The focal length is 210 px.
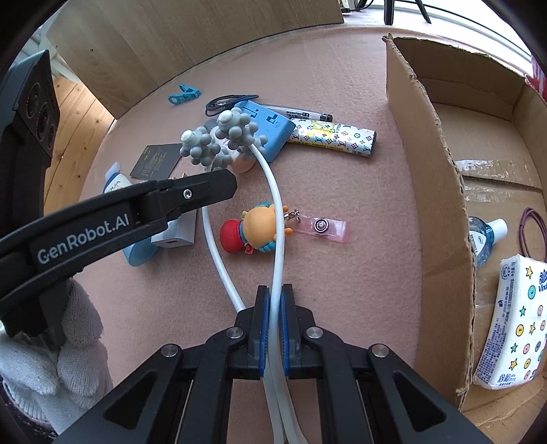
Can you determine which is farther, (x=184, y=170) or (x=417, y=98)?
(x=184, y=170)

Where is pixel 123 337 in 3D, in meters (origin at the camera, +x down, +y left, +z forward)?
(0.110, 0.166, 0.168)

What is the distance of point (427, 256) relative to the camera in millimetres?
94

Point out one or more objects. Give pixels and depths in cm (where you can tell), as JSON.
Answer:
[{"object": "cardboard box", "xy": [441, 204], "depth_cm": 6.9}, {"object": "heads", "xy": [222, 136], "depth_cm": 12.2}, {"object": "white U-shaped handle", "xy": [278, 204], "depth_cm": 12.3}, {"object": "small bottle", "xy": [485, 235]}, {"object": "rubber band", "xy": [533, 232]}, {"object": "tissue pack", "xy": [516, 324]}]

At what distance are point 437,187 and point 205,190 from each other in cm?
11.6

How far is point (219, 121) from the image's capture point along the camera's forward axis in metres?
0.110

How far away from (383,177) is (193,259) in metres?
0.151

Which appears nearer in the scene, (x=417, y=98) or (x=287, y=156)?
(x=417, y=98)

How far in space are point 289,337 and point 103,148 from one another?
1.783 ft

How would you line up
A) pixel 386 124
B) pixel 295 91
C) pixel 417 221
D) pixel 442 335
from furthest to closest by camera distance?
pixel 295 91
pixel 386 124
pixel 417 221
pixel 442 335

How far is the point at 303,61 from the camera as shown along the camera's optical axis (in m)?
0.183

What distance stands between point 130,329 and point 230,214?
0.162 meters

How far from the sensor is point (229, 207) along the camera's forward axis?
0.157 meters

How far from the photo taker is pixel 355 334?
0.107 meters

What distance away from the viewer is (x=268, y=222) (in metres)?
0.124

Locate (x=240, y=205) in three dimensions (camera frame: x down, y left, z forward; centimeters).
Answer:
(-2.4, 2.5, 15.4)

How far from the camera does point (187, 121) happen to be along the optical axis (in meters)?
0.215

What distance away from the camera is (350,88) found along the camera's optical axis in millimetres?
150
